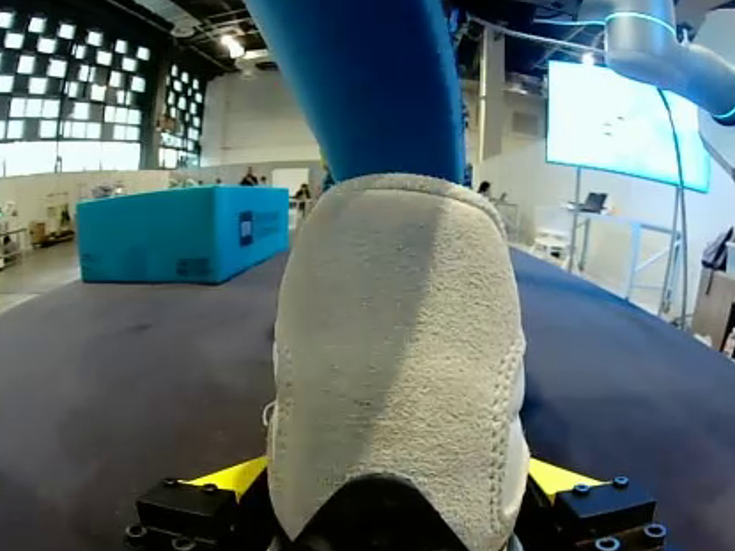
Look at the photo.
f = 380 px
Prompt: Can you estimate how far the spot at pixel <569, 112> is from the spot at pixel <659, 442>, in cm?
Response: about 210.0 cm

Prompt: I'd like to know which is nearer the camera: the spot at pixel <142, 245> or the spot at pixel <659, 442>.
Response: the spot at pixel <659, 442>

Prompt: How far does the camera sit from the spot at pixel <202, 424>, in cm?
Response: about 18.9 cm

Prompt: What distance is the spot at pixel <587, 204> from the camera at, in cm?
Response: about 354.1 cm

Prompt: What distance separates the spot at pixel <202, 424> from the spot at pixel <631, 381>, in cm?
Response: about 31.8 cm

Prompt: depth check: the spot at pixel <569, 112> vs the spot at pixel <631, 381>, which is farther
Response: the spot at pixel <569, 112>

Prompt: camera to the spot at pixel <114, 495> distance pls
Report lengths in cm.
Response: about 12.2 cm

